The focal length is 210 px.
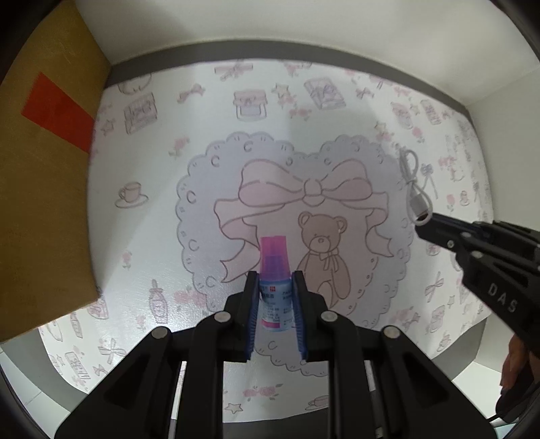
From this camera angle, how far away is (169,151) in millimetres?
148

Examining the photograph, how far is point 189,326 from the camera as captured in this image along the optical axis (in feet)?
0.47

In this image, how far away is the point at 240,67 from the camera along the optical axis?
0.531 ft

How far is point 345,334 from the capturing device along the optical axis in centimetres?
6.6

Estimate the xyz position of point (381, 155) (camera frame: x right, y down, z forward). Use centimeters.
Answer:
(10.4, -6.6, 17.8)

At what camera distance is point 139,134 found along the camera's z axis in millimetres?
144

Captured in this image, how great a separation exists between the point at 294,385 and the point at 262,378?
33 mm

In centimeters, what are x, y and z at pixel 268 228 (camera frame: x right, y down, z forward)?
(-0.5, 0.4, 15.7)

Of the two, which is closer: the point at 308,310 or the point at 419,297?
the point at 308,310

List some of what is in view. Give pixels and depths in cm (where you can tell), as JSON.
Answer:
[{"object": "patterned mat", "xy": [162, 162], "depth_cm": 14.7}, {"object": "brown cardboard box", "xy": [44, 188]}, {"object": "small bottle", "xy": [274, 270], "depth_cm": 11.0}, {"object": "red tape strip", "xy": [57, 111]}]

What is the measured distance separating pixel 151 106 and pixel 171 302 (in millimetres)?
176

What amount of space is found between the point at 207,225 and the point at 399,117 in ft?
0.77

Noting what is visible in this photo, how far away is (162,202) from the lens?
145 mm

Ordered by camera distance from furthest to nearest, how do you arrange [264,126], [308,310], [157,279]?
[264,126], [157,279], [308,310]

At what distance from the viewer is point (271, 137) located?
0.530ft

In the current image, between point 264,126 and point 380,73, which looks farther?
point 380,73

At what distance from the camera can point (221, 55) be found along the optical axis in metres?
0.16

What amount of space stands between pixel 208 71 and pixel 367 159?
0.587 ft
